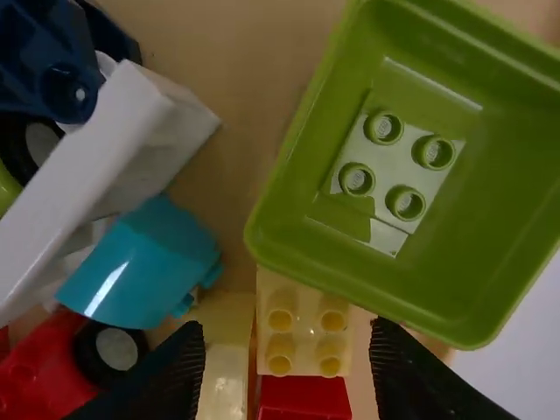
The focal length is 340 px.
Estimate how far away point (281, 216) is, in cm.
9.0
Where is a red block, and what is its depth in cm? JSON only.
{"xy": [304, 396], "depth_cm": 11.9}
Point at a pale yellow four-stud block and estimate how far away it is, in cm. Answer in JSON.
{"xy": [305, 326], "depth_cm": 10.9}
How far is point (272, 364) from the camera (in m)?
0.109
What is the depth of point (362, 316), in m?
0.132
